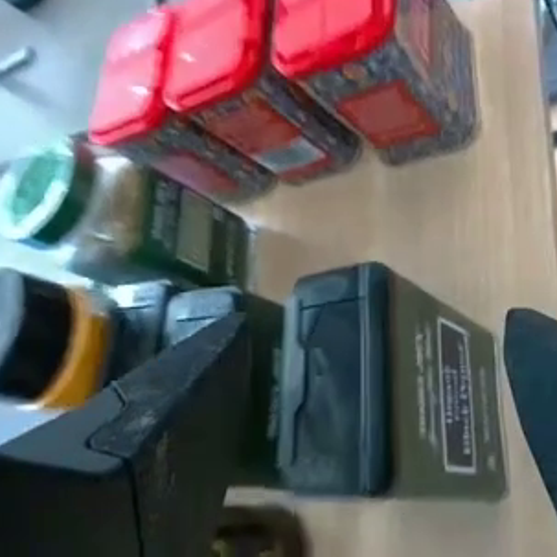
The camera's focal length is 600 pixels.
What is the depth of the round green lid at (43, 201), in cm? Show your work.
Physical size: about 3.9 cm
Edges: (34, 245), (55, 145)
Size in pixels = sqrt((55 - 34)^2 + (245 - 145)^2) = 102 px
Depth = focal length * physical size / size in pixels = 600 * 3.9 / 102 = 22.9 cm
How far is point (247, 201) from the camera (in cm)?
31.3
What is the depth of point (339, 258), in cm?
26.6
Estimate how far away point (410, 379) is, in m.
0.151
